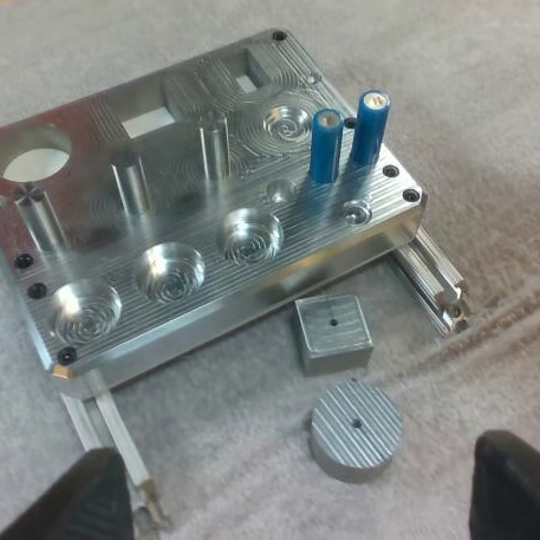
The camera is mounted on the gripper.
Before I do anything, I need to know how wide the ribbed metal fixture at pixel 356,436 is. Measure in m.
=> around 0.048 meters
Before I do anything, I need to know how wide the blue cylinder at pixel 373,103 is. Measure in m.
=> around 0.017 meters
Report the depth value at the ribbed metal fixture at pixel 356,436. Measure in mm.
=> around 391 millimeters
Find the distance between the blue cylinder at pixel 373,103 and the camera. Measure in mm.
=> around 417 millimeters
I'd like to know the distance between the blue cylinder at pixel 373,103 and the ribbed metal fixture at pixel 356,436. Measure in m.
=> around 0.189 meters
